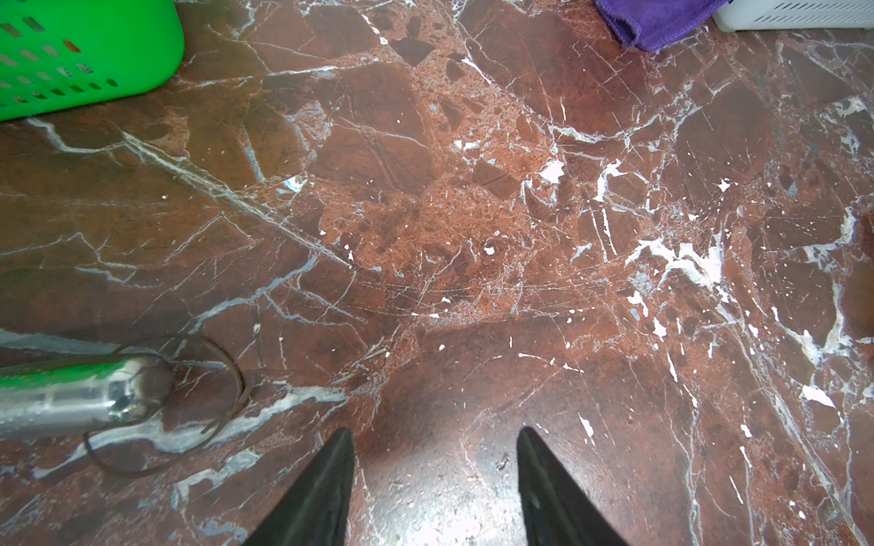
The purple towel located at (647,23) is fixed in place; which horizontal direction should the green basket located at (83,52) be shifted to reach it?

right

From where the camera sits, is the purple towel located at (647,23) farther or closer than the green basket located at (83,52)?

farther

